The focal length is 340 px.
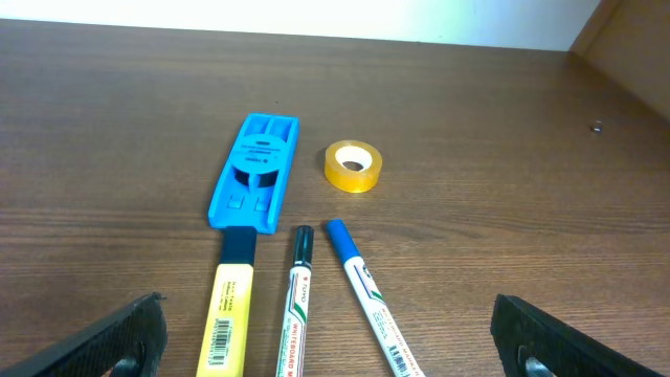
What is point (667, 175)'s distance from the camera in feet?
1.265

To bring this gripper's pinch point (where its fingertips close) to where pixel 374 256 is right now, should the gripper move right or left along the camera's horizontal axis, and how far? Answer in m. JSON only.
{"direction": "right", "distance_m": 0.034}

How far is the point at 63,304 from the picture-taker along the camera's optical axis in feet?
0.722

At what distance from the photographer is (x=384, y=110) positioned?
427 millimetres

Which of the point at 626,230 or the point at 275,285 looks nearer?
the point at 275,285

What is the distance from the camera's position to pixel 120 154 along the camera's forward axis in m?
0.325

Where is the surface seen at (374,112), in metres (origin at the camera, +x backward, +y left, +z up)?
(-0.420, -0.052, 0.092)

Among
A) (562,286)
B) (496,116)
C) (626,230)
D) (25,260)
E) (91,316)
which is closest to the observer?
(91,316)

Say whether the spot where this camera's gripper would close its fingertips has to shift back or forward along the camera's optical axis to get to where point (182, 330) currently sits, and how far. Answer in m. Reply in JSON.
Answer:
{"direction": "forward", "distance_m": 0.121}

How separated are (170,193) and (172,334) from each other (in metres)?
0.128

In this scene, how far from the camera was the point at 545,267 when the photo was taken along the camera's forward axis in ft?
0.915

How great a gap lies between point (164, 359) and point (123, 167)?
0.189 metres

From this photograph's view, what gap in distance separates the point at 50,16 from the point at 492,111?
0.667 metres

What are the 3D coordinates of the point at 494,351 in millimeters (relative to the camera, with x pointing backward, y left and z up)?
(-226, -109, -110)

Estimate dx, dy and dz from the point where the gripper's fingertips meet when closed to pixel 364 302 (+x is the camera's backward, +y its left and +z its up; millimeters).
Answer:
(-136, -22, -43)

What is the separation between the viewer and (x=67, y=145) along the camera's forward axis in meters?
0.328

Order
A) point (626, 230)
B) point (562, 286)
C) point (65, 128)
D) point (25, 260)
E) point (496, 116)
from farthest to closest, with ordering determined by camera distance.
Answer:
point (496, 116)
point (65, 128)
point (626, 230)
point (562, 286)
point (25, 260)

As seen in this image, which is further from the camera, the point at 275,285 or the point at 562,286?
the point at 562,286

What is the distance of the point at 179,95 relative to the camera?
0.406 meters

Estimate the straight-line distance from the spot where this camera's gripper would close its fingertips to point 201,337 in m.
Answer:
0.157

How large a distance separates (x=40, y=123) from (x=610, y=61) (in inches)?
32.34

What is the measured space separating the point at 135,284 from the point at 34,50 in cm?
42.0

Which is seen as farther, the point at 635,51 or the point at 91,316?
the point at 635,51

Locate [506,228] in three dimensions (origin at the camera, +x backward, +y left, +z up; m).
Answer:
(-0.305, -0.157, -0.037)

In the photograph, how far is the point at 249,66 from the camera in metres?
0.474

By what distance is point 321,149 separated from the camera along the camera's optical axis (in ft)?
1.181

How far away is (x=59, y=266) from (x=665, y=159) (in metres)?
0.627
